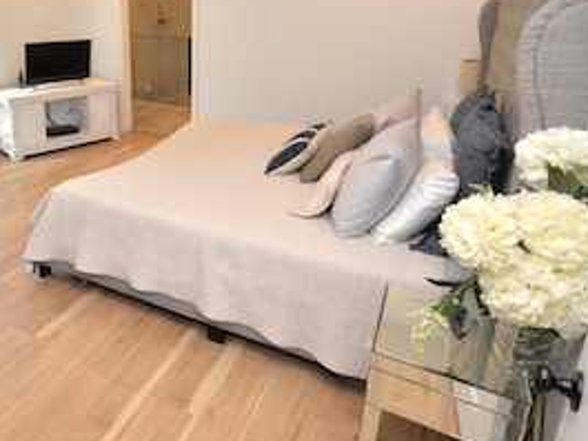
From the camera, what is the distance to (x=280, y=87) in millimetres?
4066

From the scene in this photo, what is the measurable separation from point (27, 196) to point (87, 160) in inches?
33.4

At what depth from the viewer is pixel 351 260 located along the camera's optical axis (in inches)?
71.2

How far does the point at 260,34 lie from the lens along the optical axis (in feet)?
12.8

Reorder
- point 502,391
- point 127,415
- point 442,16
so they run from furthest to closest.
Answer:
point 442,16
point 127,415
point 502,391

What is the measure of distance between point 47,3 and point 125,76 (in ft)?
3.71

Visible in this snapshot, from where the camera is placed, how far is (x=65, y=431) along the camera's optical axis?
163 centimetres

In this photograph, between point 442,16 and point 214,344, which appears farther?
point 442,16

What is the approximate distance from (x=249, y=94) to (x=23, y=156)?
2.21 metres

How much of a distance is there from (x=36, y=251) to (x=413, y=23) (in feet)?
10.3

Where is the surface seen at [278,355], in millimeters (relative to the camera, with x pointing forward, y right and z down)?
(2130, -120, 532)

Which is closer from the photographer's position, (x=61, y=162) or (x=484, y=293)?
(x=484, y=293)

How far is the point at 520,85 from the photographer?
1409 millimetres

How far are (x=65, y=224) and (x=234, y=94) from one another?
251 cm

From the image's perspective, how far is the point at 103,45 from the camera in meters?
4.31

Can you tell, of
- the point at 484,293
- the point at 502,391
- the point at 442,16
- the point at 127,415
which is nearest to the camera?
the point at 484,293

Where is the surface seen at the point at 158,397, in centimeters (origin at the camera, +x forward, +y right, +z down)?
(183, -55, 65)

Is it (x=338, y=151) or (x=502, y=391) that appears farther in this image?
(x=338, y=151)

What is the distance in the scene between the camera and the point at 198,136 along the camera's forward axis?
2.96m

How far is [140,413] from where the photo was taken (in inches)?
69.1

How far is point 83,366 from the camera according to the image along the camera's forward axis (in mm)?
1878

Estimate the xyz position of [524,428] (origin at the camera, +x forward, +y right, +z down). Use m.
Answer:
(1.35, 0.48, 0.44)

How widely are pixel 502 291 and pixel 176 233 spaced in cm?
124
